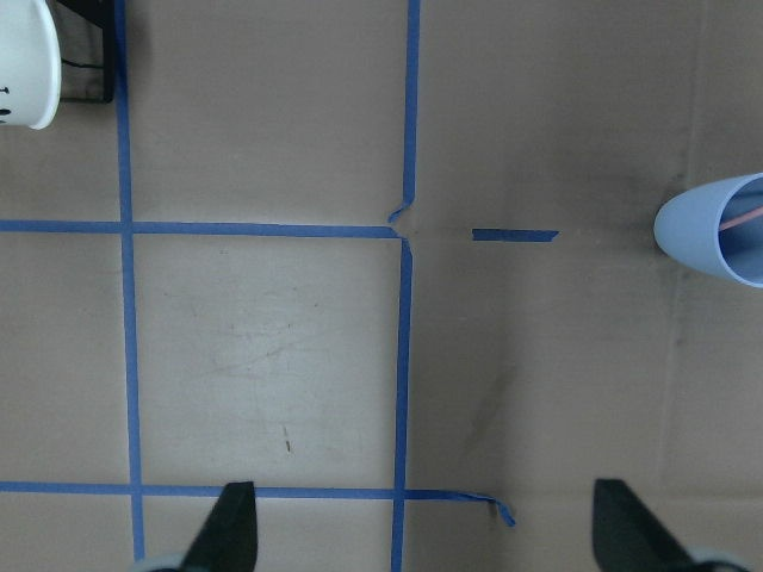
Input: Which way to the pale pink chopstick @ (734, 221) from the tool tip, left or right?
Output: Right.
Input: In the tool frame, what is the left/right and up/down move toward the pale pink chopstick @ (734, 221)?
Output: 256 millimetres to the right, 81 millimetres up.
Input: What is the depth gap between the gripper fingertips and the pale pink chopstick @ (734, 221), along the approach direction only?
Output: About 270 millimetres.
